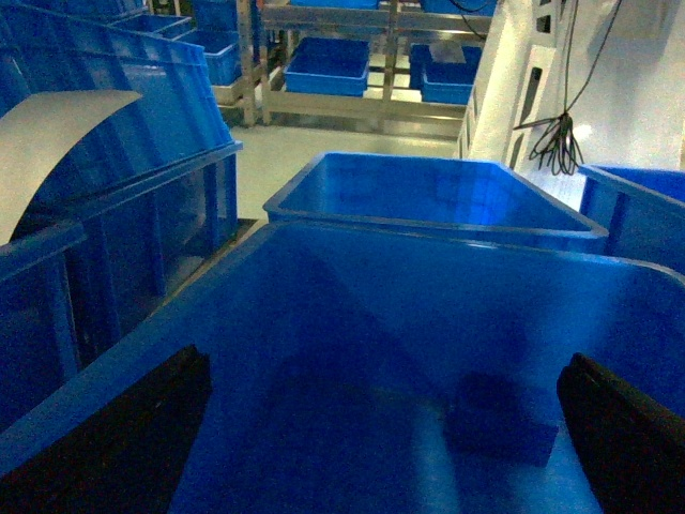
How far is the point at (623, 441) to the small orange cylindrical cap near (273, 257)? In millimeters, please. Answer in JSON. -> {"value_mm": null}
is there a dark blue block here
Answer in JSON. -> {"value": true}
Depth estimate for the point at (131, 132), please. In millimeters, please. Answer in JSON. -> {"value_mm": 481}
